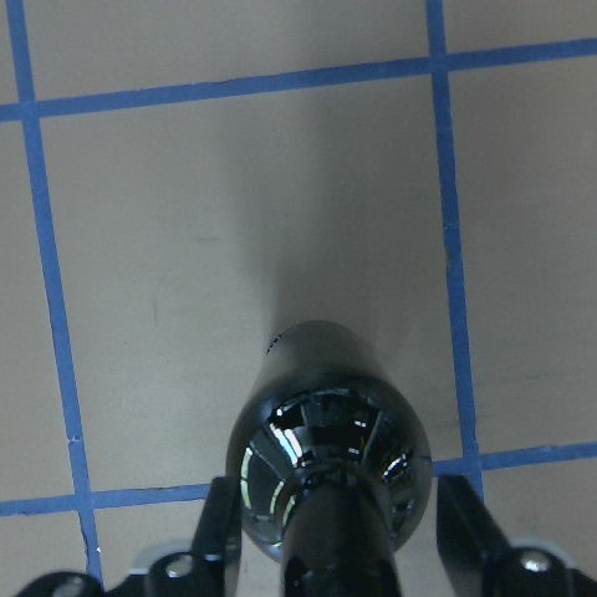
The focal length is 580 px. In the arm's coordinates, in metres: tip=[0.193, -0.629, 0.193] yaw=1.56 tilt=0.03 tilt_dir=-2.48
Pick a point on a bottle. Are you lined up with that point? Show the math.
Bottle: at (326, 459)
Going straight down, the gripper lands at: (337, 507)
Gap right in the picture ≈ -0.002 m
Gap up in the picture ≈ 0.005 m
Picture right, in the arm's axes = (cos(yaw), sin(yaw)) = (cos(1.56), sin(1.56)) = (0.011, 1.000)
Picture up, in the arm's axes = (-sin(yaw), cos(yaw)) = (-1.000, 0.011)
Move = gap right × picture right + gap up × picture up = -0.002 × (0.011, 1.000) + 0.005 × (-1.000, 0.011) = (-0.005, -0.002) m
New position = tip + move = (0.193, -0.629) + (-0.005, -0.002) = (0.188, -0.631) m
Distance to move = √((-0.005)² + (-0.002)²) = 0.005 m
Lined up (within 0.02 m)? 0.005 < 0.02, so yes
